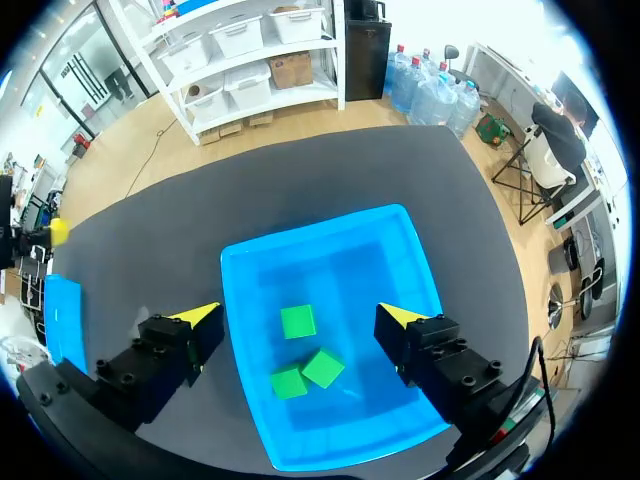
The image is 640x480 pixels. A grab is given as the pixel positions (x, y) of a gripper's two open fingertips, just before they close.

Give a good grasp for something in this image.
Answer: [[278, 323], [326, 316]]

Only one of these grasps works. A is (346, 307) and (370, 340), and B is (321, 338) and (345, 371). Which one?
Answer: B

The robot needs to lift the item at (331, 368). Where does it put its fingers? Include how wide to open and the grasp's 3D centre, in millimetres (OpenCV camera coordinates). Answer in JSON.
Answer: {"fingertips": [[305, 348], [342, 374]], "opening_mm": 47, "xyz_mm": [17, 130, 186]}

